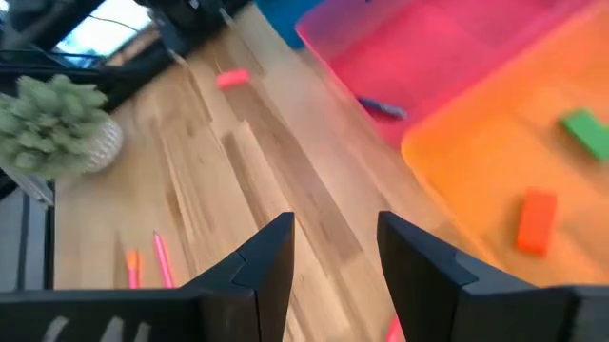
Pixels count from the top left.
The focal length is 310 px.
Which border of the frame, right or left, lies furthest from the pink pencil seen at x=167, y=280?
right

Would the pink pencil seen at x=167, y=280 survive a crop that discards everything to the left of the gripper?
no

